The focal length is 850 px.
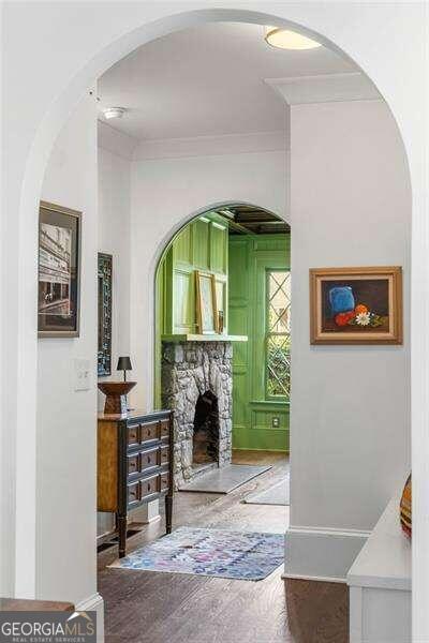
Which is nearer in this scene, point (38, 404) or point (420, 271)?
point (420, 271)

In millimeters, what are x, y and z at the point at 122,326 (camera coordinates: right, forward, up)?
(-674, 6242, -35)

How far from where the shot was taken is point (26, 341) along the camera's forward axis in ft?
8.46

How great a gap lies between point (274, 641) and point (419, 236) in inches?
87.8

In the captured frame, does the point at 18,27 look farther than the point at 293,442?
No

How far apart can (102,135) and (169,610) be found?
3.21 meters

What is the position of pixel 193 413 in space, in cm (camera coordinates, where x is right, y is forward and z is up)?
(-19, 776, -84)

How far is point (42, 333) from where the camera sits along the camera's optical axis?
3.44m

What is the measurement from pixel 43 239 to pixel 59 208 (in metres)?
0.20

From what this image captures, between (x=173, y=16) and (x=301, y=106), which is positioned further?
(x=301, y=106)

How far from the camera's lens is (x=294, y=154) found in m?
4.86

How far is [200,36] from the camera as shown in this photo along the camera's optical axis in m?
4.09

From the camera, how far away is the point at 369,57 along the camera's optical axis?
89.9 inches

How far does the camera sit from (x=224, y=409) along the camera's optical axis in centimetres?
905

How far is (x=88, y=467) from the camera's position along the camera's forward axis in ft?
12.6

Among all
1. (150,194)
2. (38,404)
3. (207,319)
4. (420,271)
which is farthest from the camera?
(207,319)

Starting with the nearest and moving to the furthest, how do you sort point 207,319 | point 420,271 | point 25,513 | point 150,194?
point 420,271 → point 25,513 → point 150,194 → point 207,319

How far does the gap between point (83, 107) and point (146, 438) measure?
2357 mm

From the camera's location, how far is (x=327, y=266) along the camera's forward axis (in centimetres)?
477

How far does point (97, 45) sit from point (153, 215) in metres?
3.83

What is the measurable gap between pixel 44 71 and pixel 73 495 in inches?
75.1

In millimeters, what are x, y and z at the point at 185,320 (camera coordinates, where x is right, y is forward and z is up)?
(-268, 7727, 5)

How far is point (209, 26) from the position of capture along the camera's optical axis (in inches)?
154
